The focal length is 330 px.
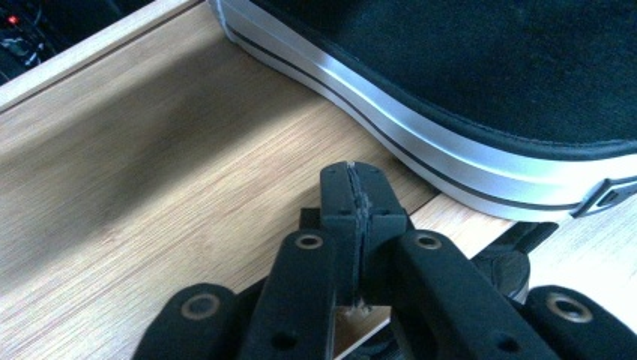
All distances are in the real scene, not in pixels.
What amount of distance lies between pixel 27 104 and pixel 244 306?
216 mm

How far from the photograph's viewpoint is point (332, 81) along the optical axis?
0.440 feet

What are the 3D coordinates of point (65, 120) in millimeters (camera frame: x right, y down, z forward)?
(-138, -33, 176)

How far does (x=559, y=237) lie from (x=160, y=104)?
0.305 m

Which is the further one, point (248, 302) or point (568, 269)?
point (568, 269)

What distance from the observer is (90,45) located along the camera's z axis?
20.1 cm

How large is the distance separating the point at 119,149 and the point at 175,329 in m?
0.132

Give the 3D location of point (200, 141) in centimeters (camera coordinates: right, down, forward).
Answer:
(-5.3, -1.8, 14.7)

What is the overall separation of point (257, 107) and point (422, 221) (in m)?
0.088

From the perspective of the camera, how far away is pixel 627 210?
261 mm

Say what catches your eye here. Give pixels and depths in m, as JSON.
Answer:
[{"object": "white sole", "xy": [421, 141], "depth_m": 0.115}]

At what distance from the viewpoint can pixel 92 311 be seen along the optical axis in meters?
0.118

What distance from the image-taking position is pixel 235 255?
0.116 metres

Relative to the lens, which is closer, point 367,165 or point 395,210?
point 395,210

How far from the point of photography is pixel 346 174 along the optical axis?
0.097m

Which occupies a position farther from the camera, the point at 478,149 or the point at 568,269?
the point at 568,269

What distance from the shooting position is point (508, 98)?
10.8cm

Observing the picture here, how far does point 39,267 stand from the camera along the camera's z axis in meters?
0.133
